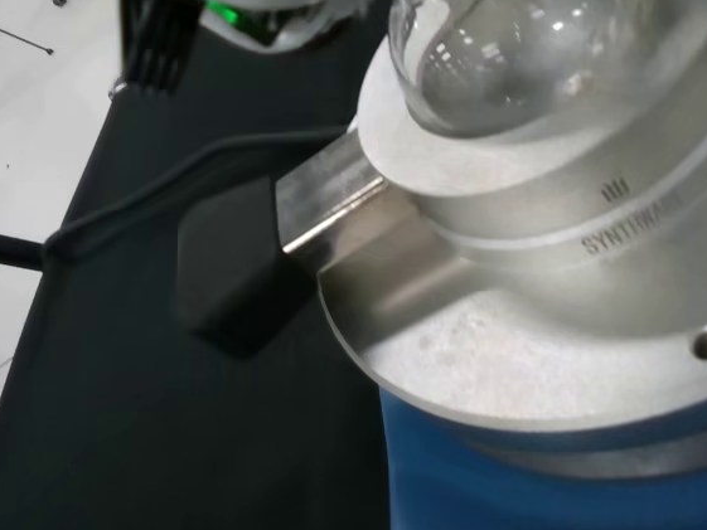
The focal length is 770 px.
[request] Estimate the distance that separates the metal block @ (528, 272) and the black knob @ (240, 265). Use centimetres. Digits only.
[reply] 6.5
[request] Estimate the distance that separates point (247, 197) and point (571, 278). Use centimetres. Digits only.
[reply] 8.3
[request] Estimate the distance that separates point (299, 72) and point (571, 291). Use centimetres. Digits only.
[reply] 33.3
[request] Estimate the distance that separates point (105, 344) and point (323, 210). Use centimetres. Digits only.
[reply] 27.9
